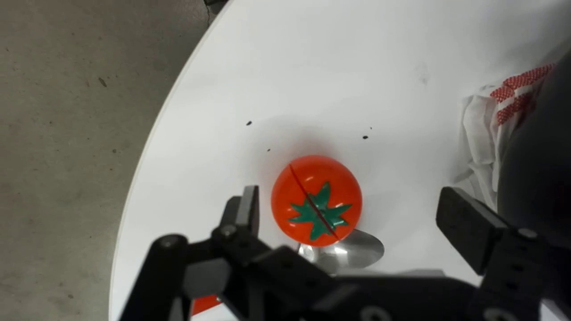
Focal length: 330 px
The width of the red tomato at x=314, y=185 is 6 cm.
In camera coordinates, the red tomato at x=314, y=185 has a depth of 19 cm.
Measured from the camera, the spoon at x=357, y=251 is 23 cm away.
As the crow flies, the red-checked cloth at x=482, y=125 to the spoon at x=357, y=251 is 12 cm.
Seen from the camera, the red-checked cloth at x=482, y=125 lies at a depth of 22 cm.
